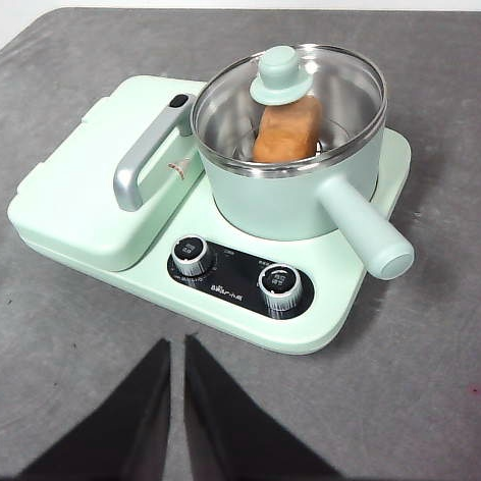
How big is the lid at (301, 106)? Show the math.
Actual size ≈ 15.5 cm
Edge pixels: (199, 141), (383, 79)
Size in the image = √((383 − 199)² + (141 − 79)²) = 194 px
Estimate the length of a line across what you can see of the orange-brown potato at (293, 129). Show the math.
Actual size ≈ 4.9 cm
Edge pixels: (259, 129), (318, 129)
Size in the image = 318 − 259 = 59 px
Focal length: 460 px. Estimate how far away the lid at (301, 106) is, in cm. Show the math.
Depth = focal length × actual size / size in the image = 460 × 15.5 / 194 = 36.8 cm
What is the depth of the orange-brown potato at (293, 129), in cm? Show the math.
Depth = focal length × actual size / size in the image = 460 × 4.9 / 59 = 38.2 cm
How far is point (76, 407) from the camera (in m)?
0.423
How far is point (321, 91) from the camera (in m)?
0.404
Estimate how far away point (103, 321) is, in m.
0.473
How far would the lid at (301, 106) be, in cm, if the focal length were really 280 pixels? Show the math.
Depth = focal length × actual size / size in the image = 280 × 15.5 / 194 = 22.4 cm
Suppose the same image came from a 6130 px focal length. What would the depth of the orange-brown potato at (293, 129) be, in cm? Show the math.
Depth = focal length × actual size / size in the image = 6130 × 4.9 / 59 = 509.1 cm
